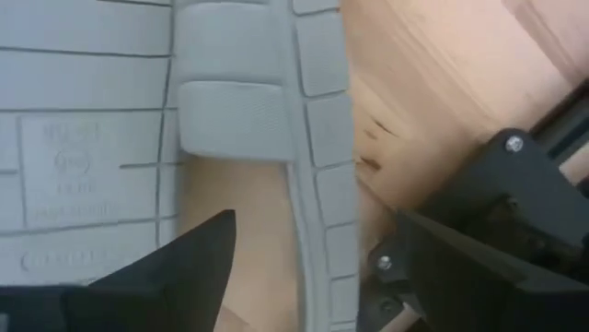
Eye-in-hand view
[request] Along the approach axis only, how far from the fingertips to the grey slide? Use cm. Round it. Leave out the unit.
[reply] 5
[request] how far left or right do the fingers have to go to be in line with the grey slide
Use cm. Round it.
[reply] left 9
[request] From the hand camera, give the grey slide's vertical offset from the gripper centerline. Use cm. Round it.
[reply] up 5
